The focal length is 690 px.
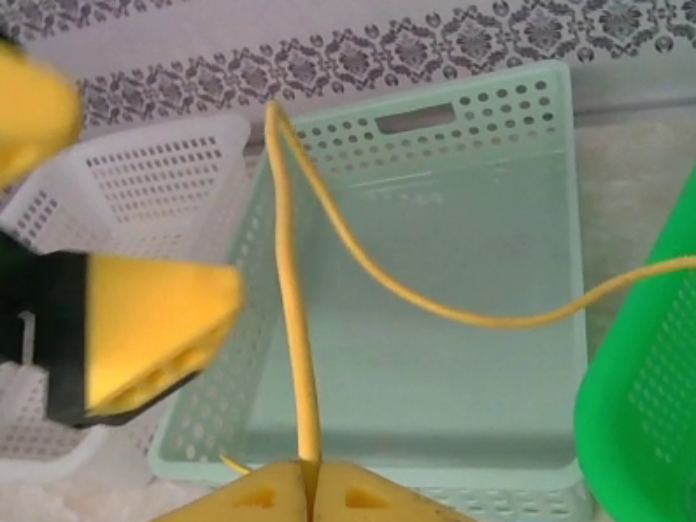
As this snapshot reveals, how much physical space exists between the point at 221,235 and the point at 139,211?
197 mm

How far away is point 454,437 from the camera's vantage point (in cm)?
44.2

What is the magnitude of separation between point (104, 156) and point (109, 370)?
506 millimetres

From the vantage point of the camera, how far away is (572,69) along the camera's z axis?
599mm

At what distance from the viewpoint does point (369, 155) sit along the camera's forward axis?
0.605 m

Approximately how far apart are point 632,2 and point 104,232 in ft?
1.790

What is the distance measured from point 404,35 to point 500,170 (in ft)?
0.513

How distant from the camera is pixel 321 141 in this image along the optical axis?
23.94 inches

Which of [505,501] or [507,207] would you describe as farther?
[507,207]

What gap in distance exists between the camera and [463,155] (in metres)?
0.587

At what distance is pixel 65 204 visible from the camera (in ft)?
2.294

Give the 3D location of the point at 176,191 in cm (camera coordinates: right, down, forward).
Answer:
(-17.2, -6.9, 68.0)

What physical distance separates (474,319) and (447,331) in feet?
0.090

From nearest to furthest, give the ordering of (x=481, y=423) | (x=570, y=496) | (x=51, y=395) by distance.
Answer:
(x=51, y=395), (x=570, y=496), (x=481, y=423)

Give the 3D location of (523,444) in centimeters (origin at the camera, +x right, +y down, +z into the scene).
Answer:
(10.5, 11.0, 42.3)

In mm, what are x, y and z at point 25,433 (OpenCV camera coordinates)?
(-280, 150, 585)

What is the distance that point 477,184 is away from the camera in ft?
1.914

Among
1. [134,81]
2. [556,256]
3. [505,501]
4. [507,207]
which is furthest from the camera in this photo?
[134,81]

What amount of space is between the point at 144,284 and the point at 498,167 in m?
0.413

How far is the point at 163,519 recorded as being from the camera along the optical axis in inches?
2.97

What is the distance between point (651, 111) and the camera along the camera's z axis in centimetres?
58.1

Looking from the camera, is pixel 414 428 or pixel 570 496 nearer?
pixel 570 496

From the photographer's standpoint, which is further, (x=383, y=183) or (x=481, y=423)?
(x=383, y=183)
